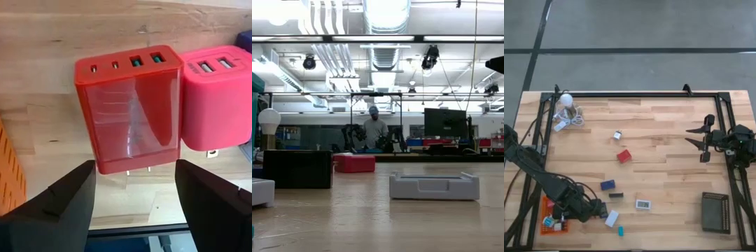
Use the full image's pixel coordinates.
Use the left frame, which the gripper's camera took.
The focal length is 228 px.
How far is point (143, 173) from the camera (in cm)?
16.2
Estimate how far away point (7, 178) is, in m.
0.112
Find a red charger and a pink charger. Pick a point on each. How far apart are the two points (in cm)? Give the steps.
Red charger: at (129, 105), depth ≈ 9.6 cm
Pink charger: at (220, 98), depth ≈ 9.2 cm
Offset across the image ≈ 3.7 cm
Depth offset = 9.6 - 9.2 = 0.4 cm
Distance = √(offset across the image² + depth offset²) = √(3.7² + 0.4²) = 3.7 cm
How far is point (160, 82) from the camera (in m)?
0.091
